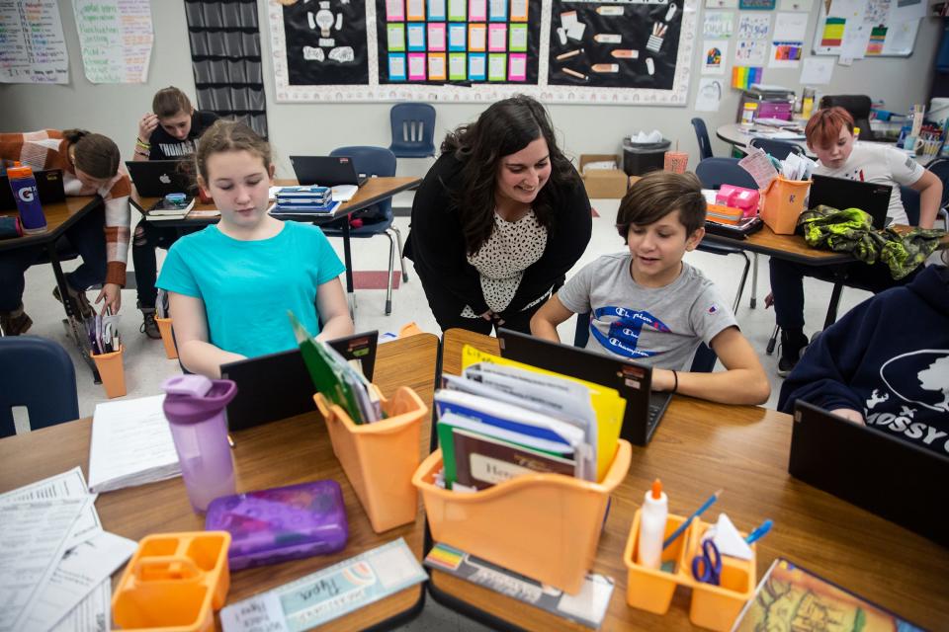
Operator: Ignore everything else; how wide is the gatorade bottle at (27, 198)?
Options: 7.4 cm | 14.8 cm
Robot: 7.4 cm
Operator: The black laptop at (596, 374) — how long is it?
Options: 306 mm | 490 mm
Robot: 306 mm
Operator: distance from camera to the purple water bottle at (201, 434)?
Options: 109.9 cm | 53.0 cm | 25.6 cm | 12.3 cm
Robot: 109.9 cm
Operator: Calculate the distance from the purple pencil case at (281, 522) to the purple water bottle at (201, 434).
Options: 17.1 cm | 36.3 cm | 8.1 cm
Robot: 17.1 cm
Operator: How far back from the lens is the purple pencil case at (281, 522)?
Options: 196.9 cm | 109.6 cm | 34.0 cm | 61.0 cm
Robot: 109.6 cm
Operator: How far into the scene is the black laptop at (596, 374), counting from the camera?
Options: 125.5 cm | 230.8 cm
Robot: 125.5 cm
